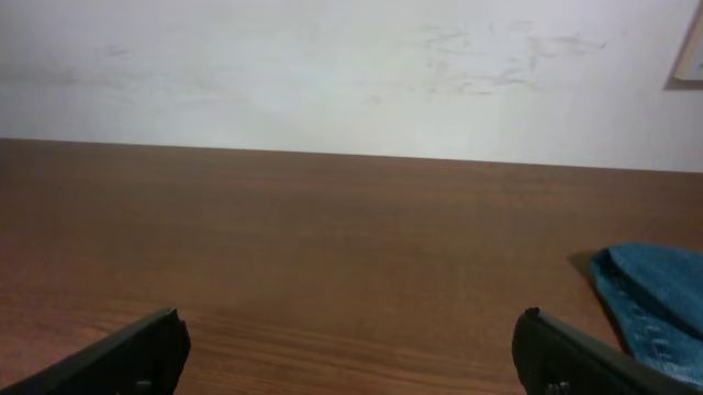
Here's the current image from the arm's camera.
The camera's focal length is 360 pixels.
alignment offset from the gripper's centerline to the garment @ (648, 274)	265 millimetres to the right, then 122 millimetres down
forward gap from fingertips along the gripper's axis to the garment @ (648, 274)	186 millimetres
